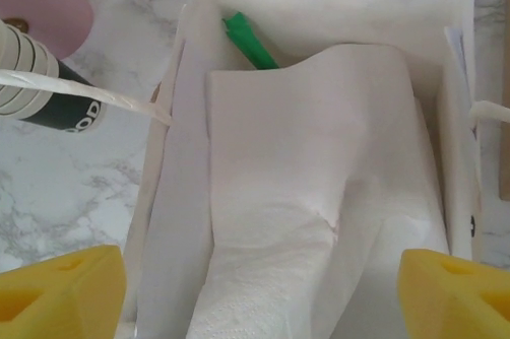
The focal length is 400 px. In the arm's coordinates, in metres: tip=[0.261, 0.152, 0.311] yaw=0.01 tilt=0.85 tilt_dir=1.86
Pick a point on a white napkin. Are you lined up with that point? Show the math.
White napkin: at (314, 142)
Spot straight below the gripper: (319, 269)
Error right in the picture ~ 0.000 m
Error up in the picture ~ 0.055 m
Picture right, in the arm's axes = (cos(yaw), sin(yaw)) = (cos(0.01), sin(0.01)) = (1.000, 0.010)
Picture up, in the arm's axes = (-sin(yaw), cos(yaw)) = (-0.010, 1.000)
Move = error right * picture right + error up * picture up = 0.000 * (1.000, 0.010) + 0.055 * (-0.010, 1.000) = (-0.001, 0.055) m
Target = tip + move = (0.261, 0.152) + (-0.001, 0.055) = (0.260, 0.207) m
Length of the move = sqrt((-0.001)**2 + 0.055**2) = 0.055 m
Lined up (within 0.02 m)? 0.055 >= 0.02, so no
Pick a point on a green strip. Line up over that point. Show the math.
Green strip: at (240, 32)
Spot straight below the gripper: (319, 269)
Error right in the picture ~ -0.035 m
Error up in the picture ~ 0.114 m
Picture right, in the arm's axes = (cos(yaw), sin(yaw)) = (cos(0.01), sin(0.01)) = (1.000, 0.010)
Picture up, in the arm's axes = (-sin(yaw), cos(yaw)) = (-0.010, 1.000)
Move = error right * picture right + error up * picture up = -0.035 * (1.000, 0.010) + 0.114 * (-0.010, 1.000) = (-0.036, 0.114) m
Target = tip + move = (0.261, 0.152) + (-0.036, 0.114) = (0.225, 0.266) m
Length of the move = sqrt((-0.036)**2 + 0.114**2) = 0.120 m
Lined up to begin with (within 0.02 m)? 0.120 >= 0.02, so no
